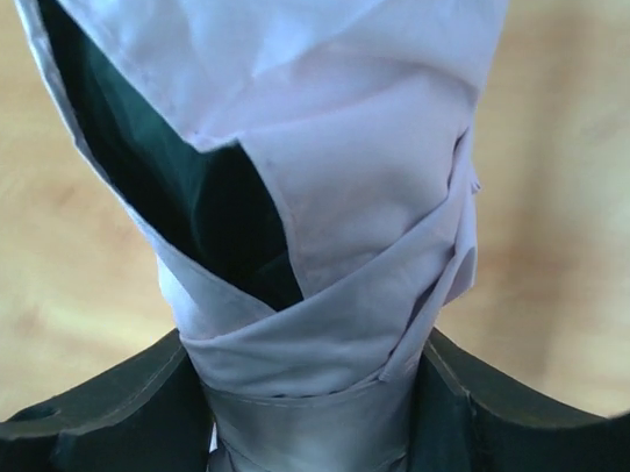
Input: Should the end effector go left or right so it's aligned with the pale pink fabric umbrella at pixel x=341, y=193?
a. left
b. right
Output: b. right
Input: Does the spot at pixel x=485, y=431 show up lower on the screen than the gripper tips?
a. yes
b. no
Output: a. yes
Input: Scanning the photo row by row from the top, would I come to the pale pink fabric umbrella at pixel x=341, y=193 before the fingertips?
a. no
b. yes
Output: b. yes
